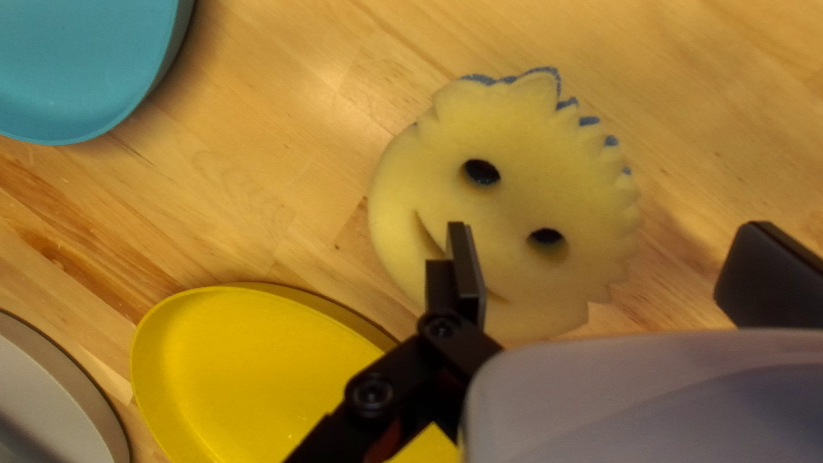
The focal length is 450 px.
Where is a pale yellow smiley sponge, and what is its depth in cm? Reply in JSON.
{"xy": [504, 164], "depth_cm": 15.8}
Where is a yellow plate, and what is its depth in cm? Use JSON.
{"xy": [250, 351], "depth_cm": 30.2}
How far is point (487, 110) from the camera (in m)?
0.152
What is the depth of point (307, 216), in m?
0.244
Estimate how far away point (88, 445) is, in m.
0.443
